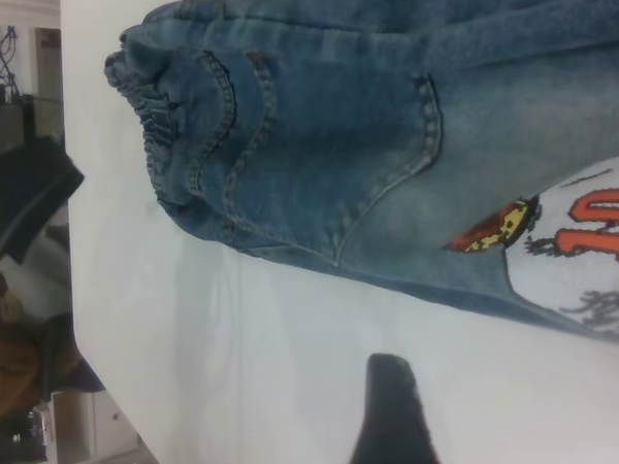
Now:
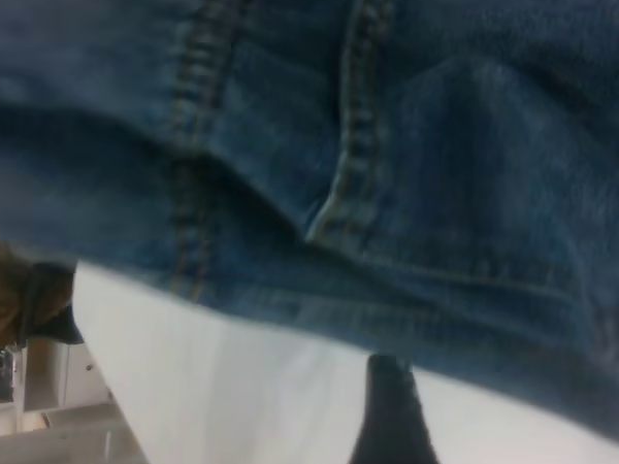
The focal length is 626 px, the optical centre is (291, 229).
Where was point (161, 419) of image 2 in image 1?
[151, 406]
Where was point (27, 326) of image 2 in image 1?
[49, 380]
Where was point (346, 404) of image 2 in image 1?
[261, 347]
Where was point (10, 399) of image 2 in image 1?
[45, 458]
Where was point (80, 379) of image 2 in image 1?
[109, 429]
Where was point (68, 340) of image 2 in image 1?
[91, 389]
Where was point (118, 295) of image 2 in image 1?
[108, 316]
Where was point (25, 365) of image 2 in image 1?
[53, 421]
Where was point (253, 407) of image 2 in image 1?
[208, 372]
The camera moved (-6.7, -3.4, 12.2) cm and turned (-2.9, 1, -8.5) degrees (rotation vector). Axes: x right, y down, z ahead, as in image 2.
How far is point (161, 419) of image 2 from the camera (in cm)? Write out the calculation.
Same point in image 1: (151, 406)
Lens distortion: small
Corrected for the turn = (151, 406) rotated by (2.9, -1, 8.5) degrees = (119, 350)
Disparity in y = 350 - 419 = -69 px
Pixels from centre = 350 - 229 = 121 px
Depth = (focal length * move down - pixels from centre * move ahead) / disparity = (626 * (-3.4) - 121 * 12.2) / (-69) = (-2128.4 - 1476.2) / (-69) = -3604.6 / (-69) = 52.2 cm
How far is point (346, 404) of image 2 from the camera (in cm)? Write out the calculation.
Same point in image 1: (261, 347)
Lens distortion: small
Corrected for the turn = (261, 347) rotated by (2.9, -1, 8.5) degrees = (236, 308)
Disparity in x = 236 - 346 = -110 px
Pixels from centre = 236 - 291 = -55 px
Depth = (focal length * move right - pixels from centre * move ahead) / disparity = (626 * (-6.7) - (-55) * 12.2) / (-110) = (-4194.2 - (-671)) / (-110) = -3523.2 / (-110) = 32.0 cm
